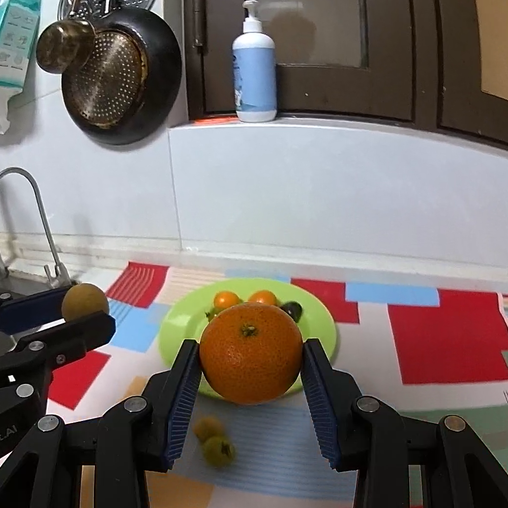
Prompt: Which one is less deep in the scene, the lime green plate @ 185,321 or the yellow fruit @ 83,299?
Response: The yellow fruit.

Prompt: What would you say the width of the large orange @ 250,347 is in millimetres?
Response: 38mm.

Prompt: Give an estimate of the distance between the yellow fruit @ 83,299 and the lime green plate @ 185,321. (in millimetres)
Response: 252mm.

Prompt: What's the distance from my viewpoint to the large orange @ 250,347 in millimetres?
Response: 103mm.

